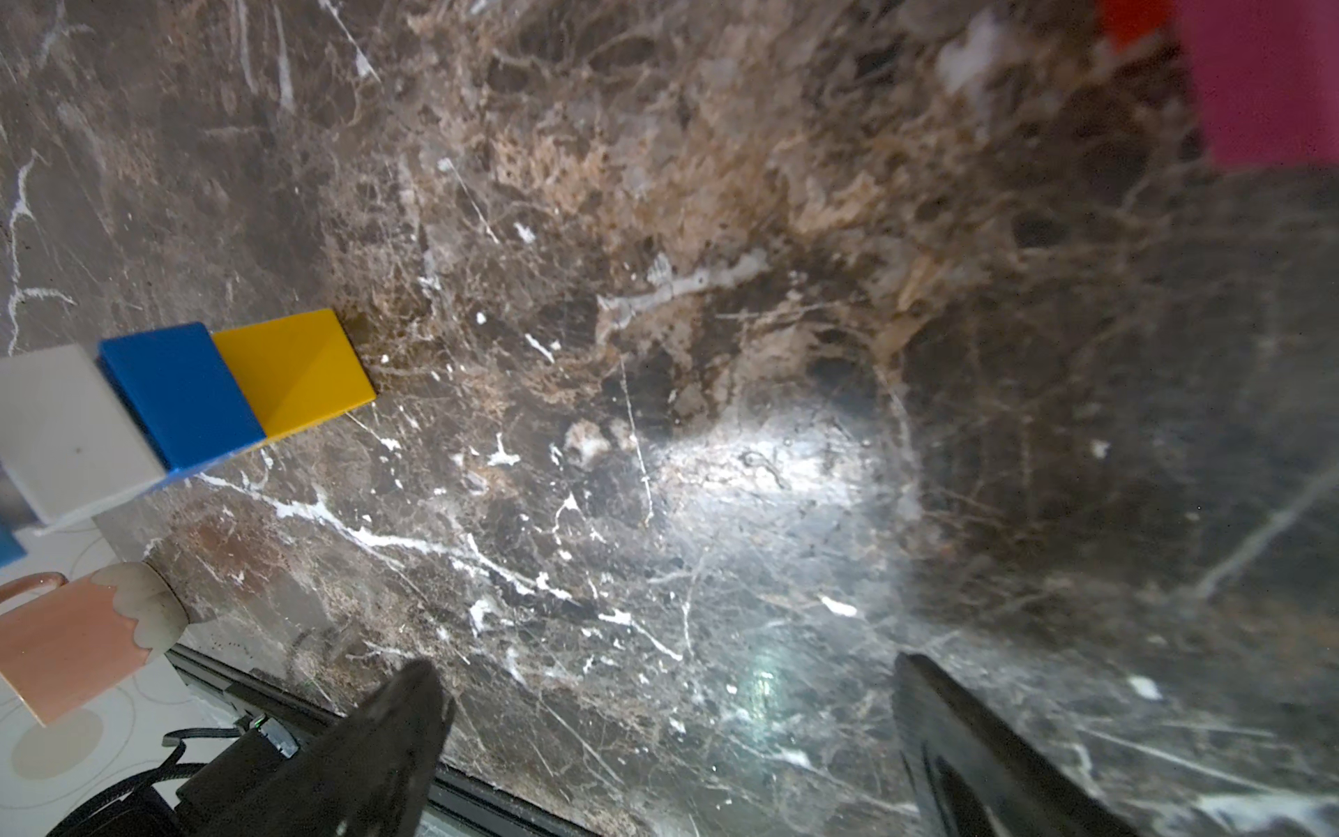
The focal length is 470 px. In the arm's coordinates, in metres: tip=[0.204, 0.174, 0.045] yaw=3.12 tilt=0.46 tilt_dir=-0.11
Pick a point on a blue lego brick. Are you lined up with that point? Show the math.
Blue lego brick: at (169, 376)
Spot straight below the gripper: (733, 563)
Error right in the picture ≈ -0.125 m
Error up in the picture ≈ 0.046 m
Picture right, in the arm's axes = (cos(yaw), sin(yaw)) = (cos(3.12), sin(3.12)) = (-1.000, 0.022)
Picture up, in the arm's axes = (-sin(yaw), cos(yaw)) = (-0.022, -1.000)
Move = error right · picture right + error up · picture up = -0.125 · (-1.000, 0.022) + 0.046 · (-0.022, -1.000) = (0.124, -0.049) m
Goal = tip + move = (0.204, 0.174) + (0.124, -0.049) = (0.328, 0.125) m
Length of the move = √(0.124² + (-0.049)²) = 0.133 m
Lined up (within 0.02 m)? 0.133 ≥ 0.02, so no
